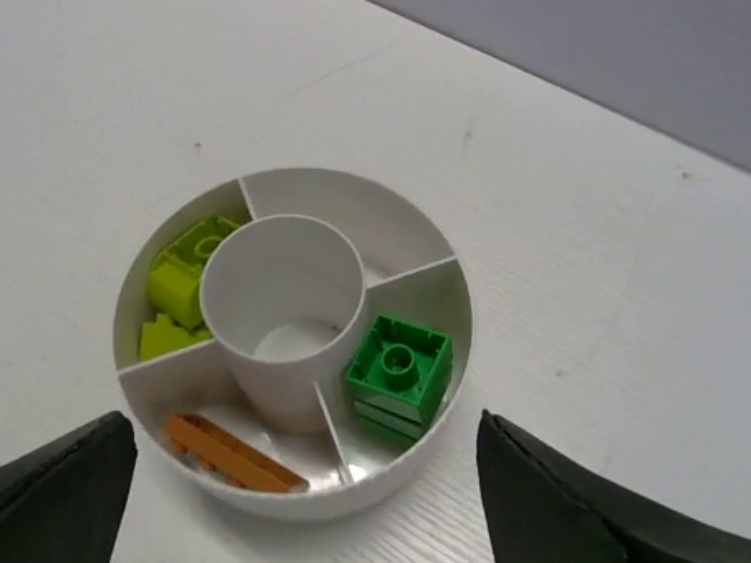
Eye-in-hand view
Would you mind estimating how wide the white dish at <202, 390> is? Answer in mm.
148 millimetres
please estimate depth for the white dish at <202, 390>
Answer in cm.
28.7 centimetres
